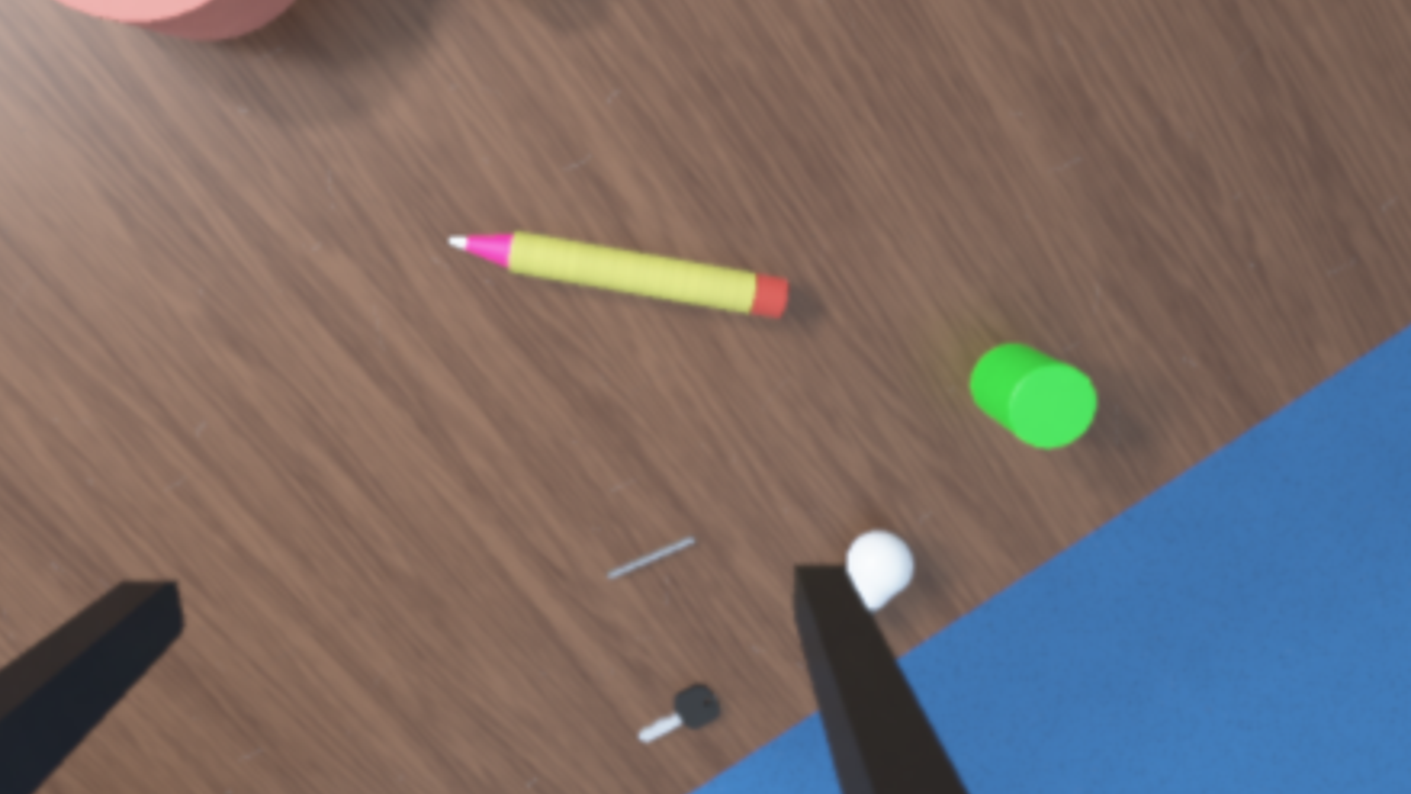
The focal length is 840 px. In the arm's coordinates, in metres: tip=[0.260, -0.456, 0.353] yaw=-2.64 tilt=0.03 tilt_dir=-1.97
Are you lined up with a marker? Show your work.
Marker: at (631, 271)
Where the gripper would land: (592, 301)
Error right in the image ≈ 0.018 m
Error up in the image ≈ 0.015 m
Image right, in the arm's axes = (cos(yaw), sin(yaw)) = (cos(-2.64), sin(-2.64)) = (-0.877, -0.481)
Image up, in the arm's axes = (-sin(yaw), cos(yaw)) = (0.481, -0.877)
Move = error right × image right + error up × image up = 0.018 × (-0.877, -0.481) + 0.015 × (0.481, -0.877) = (-0.009, -0.022) m
Target = tip + move = (0.260, -0.456) + (-0.009, -0.022) = (0.251, -0.478) m
Distance to move = √((-0.009)² + (-0.022)²) = 0.024 m
Lined up (within 0.02 m)? 0.024 ≥ 0.02, so no
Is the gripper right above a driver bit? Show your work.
Driver bit: at (650, 557)
Where the gripper would land: (592, 301)
Error right in the image ≈ 0.021 m
Error up in the image ≈ -0.121 m
Image right, in the arm's axes = (cos(yaw), sin(yaw)) = (cos(-2.64), sin(-2.64)) = (-0.877, -0.481)
Image up, in the arm's axes = (-sin(yaw), cos(yaw)) = (0.481, -0.877)
Move = error right × image right + error up × image up = 0.021 × (-0.877, -0.481) + (-0.121) × (0.481, -0.877) = (-0.077, 0.096) m
Target = tip + move = (0.260, -0.456) + (-0.077, 0.096) = (0.183, -0.360) m
Distance to move = √((-0.077)² + 0.096²) = 0.123 m
Lined up (within 0.02 m)? 0.123 ≥ 0.02, so no
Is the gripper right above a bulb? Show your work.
Bulb: at (879, 567)
Where the gripper would land: (592, 301)
Error right in the image ≈ 0.122 m
Error up in the image ≈ -0.118 m
Image right, in the arm's axes = (cos(yaw), sin(yaw)) = (cos(-2.64), sin(-2.64)) = (-0.877, -0.481)
Image up, in the arm's axes = (-sin(yaw), cos(yaw)) = (0.481, -0.877)
Move = error right × image right + error up × image up = 0.122 × (-0.877, -0.481) + (-0.118) × (0.481, -0.877) = (-0.164, 0.045) m
Target = tip + move = (0.260, -0.456) + (-0.164, 0.045) = (0.096, -0.411) m
Distance to move = √((-0.164)² + 0.045²) = 0.170 m
Lined up (within 0.02 m)? 0.170 ≥ 0.02, so no
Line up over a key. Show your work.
Key: at (689, 712)
Where the gripper would land: (592, 301)
Error right in the image ≈ 0.037 m
Error up in the image ≈ -0.204 m
Image right, in the arm's axes = (cos(yaw), sin(yaw)) = (cos(-2.64), sin(-2.64)) = (-0.877, -0.481)
Image up, in the arm's axes = (-sin(yaw), cos(yaw)) = (0.481, -0.877)
Move = error right × image right + error up × image up = 0.037 × (-0.877, -0.481) + (-0.204) × (0.481, -0.877) = (-0.131, 0.161) m
Target = tip + move = (0.260, -0.456) + (-0.131, 0.161) = (0.129, -0.295) m
Distance to move = √((-0.131)² + 0.161²) = 0.208 m
Lined up already (within 0.02 m)? 0.208 ≥ 0.02, so no
